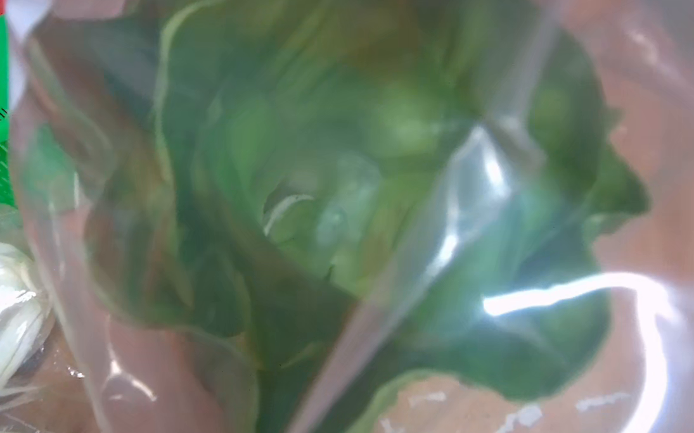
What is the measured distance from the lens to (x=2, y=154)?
238 millimetres

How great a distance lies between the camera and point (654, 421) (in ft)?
0.58

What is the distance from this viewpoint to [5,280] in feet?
0.62

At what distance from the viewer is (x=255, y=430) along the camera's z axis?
0.12 metres

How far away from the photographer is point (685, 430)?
6.83 inches

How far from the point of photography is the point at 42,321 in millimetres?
202

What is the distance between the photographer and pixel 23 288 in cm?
19.3

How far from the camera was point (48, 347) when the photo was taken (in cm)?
21.4

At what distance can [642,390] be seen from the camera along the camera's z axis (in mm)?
183
